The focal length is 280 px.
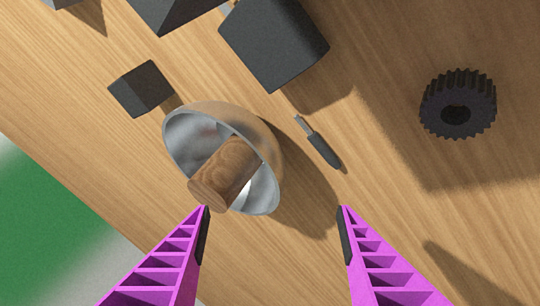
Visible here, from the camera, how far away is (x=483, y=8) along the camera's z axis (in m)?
0.109

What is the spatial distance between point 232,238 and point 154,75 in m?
0.267

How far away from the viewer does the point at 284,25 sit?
0.133 meters

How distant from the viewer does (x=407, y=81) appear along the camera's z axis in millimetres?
142

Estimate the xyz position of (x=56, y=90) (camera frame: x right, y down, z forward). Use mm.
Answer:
(-285, -83, 371)

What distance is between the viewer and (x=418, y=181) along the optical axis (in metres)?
0.179

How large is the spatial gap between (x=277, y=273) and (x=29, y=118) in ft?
1.744

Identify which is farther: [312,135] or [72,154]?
[72,154]

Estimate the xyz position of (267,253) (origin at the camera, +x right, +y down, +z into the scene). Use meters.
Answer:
(-0.004, 0.138, 0.383)

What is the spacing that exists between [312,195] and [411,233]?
0.082 m

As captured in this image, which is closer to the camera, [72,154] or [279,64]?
[279,64]

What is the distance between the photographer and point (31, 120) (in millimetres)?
519

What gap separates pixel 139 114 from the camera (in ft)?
0.761

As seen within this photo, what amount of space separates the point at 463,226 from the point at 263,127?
0.148 metres

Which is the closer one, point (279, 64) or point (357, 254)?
point (357, 254)

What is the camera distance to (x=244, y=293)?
0.588 meters

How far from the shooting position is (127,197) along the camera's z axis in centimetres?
54.6
